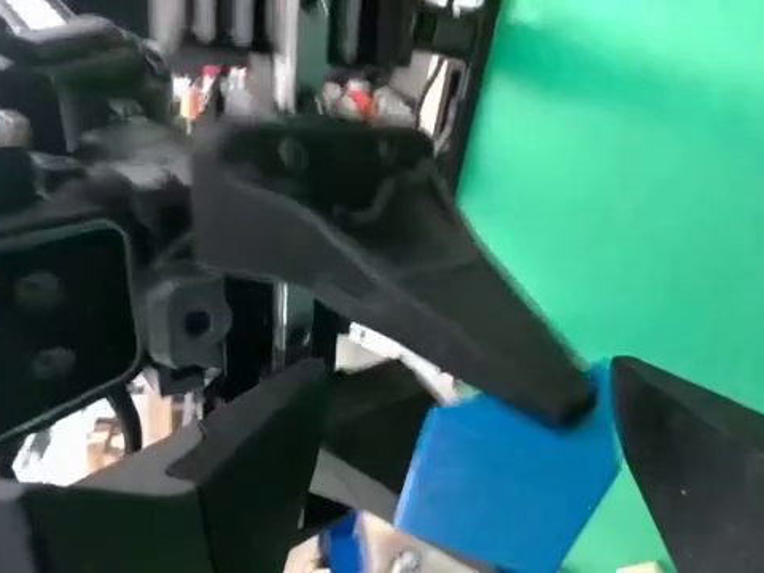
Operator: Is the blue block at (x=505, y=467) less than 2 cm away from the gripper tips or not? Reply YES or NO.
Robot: NO.
